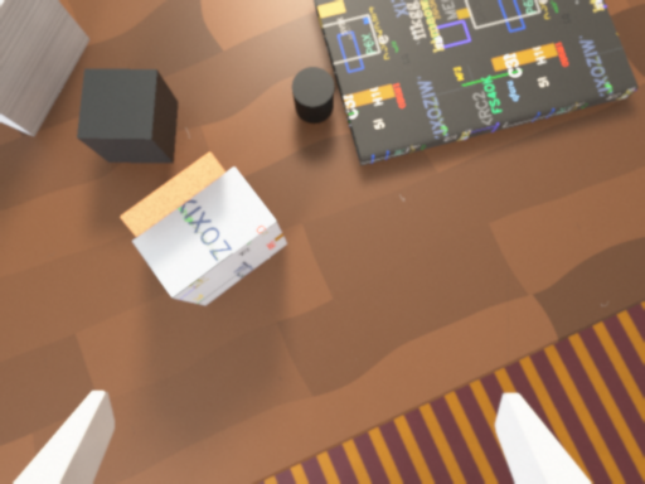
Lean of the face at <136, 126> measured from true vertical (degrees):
90
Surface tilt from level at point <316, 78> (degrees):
0
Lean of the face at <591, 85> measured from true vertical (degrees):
90
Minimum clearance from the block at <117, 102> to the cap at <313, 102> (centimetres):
7.5
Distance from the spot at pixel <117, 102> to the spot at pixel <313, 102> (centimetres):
11.0
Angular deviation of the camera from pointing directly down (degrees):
10
